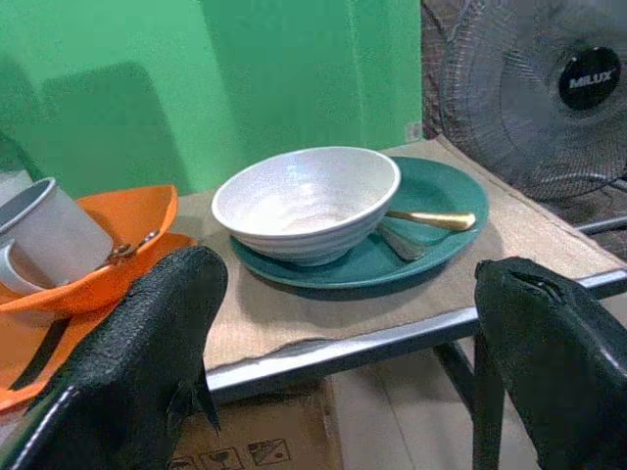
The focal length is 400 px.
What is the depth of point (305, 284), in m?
0.275
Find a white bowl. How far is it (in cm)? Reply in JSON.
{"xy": [301, 206], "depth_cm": 37.5}
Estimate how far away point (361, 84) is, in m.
0.486
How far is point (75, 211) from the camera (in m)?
0.336
